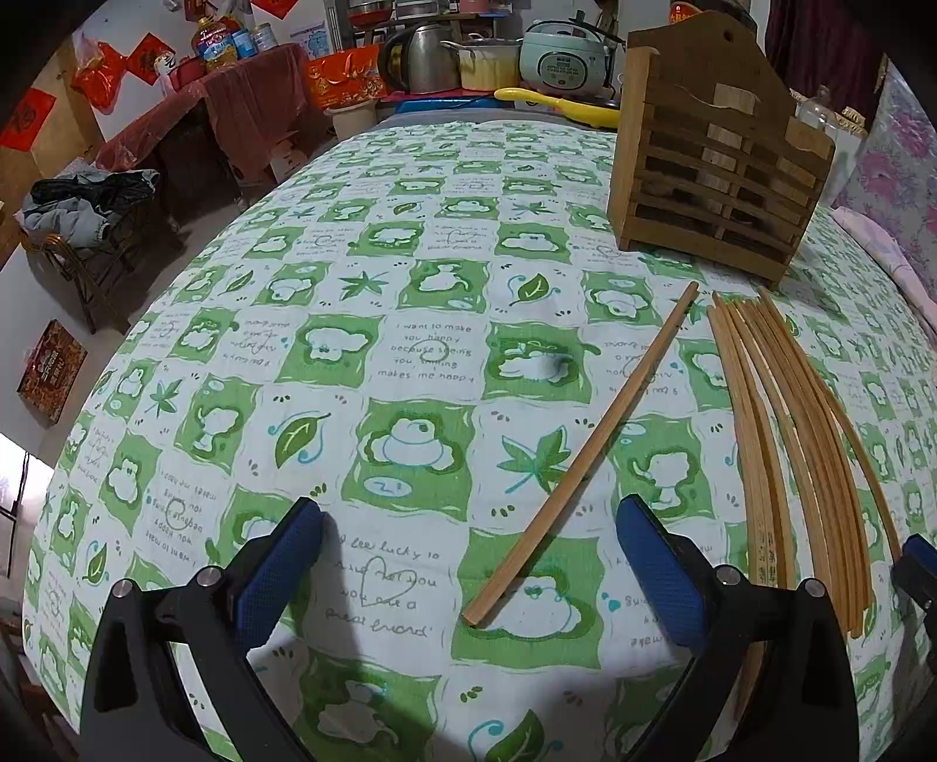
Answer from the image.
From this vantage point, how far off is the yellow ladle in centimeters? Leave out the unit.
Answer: 44.7
